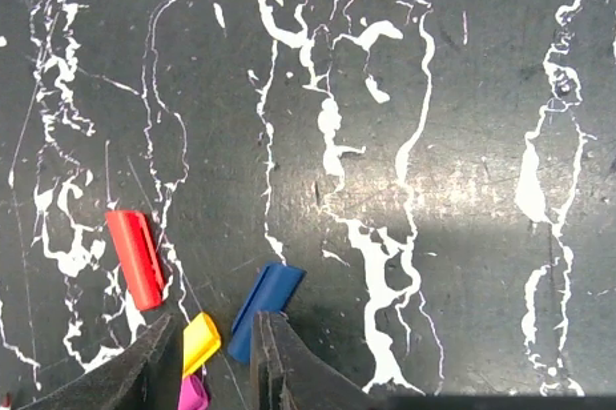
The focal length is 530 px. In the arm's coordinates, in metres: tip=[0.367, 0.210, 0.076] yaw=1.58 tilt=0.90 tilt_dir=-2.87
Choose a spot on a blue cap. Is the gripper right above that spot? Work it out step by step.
Blue cap: at (277, 281)
Where the gripper would land: (266, 302)
Gap right in the picture ≈ 0.006 m
Gap up in the picture ≈ 0.009 m
Picture right, in the arm's axes = (cos(yaw), sin(yaw)) = (cos(1.58), sin(1.58)) = (-0.009, 1.000)
Picture up, in the arm's axes = (-sin(yaw), cos(yaw)) = (-1.000, -0.009)
Move = gap right · picture right + gap up · picture up = 0.006 · (-0.009, 1.000) + 0.009 · (-1.000, -0.009) = (-0.009, 0.006) m
Target = tip + move = (0.367, 0.210) + (-0.009, 0.006) = (0.358, 0.216) m
Length of the move = √((-0.009)² + 0.006²) = 0.011 m
Lined up (within 0.02 m)? 0.011 < 0.02, so yes
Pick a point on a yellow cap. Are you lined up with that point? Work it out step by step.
Yellow cap: at (200, 334)
Where the gripper would land: (266, 302)
Gap right in the picture ≈ -0.024 m
Gap up in the picture ≈ -0.012 m
Picture right, in the arm's axes = (cos(yaw), sin(yaw)) = (cos(1.58), sin(1.58)) = (-0.009, 1.000)
Picture up, in the arm's axes = (-sin(yaw), cos(yaw)) = (-1.000, -0.009)
Move = gap right · picture right + gap up · picture up = -0.024 · (-0.009, 1.000) + (-0.012) · (-1.000, -0.009) = (0.012, -0.024) m
Target = tip + move = (0.367, 0.210) + (0.012, -0.024) = (0.379, 0.186) m
Length of the move = √(0.012² + (-0.024)²) = 0.027 m
Lined up (within 0.02 m)? 0.027 ≥ 0.02, so no
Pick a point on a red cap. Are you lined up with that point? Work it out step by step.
Red cap: at (129, 225)
Where the gripper would land: (266, 302)
Gap right in the picture ≈ -0.054 m
Gap up in the picture ≈ 0.030 m
Picture right, in the arm's axes = (cos(yaw), sin(yaw)) = (cos(1.58), sin(1.58)) = (-0.009, 1.000)
Picture up, in the arm's axes = (-sin(yaw), cos(yaw)) = (-1.000, -0.009)
Move = gap right · picture right + gap up · picture up = -0.054 · (-0.009, 1.000) + 0.030 · (-1.000, -0.009) = (-0.030, -0.054) m
Target = tip + move = (0.367, 0.210) + (-0.030, -0.054) = (0.337, 0.156) m
Length of the move = √((-0.030)² + (-0.054)²) = 0.062 m
Lined up (within 0.02 m)? 0.062 ≥ 0.02, so no
